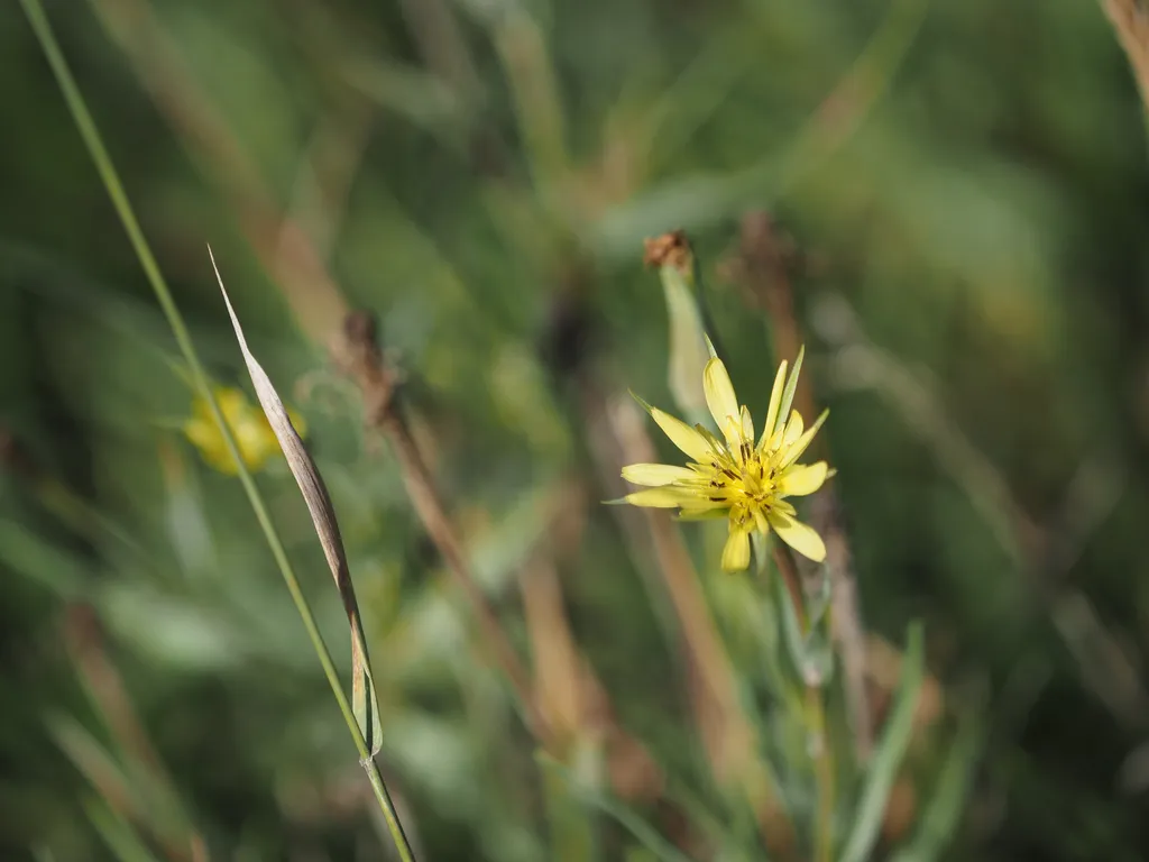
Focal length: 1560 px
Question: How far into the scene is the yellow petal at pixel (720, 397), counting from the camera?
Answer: Roughly 27.6 cm.

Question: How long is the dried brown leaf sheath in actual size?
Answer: Roughly 9.2 cm.

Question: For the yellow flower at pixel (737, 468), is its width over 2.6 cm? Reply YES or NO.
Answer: YES.

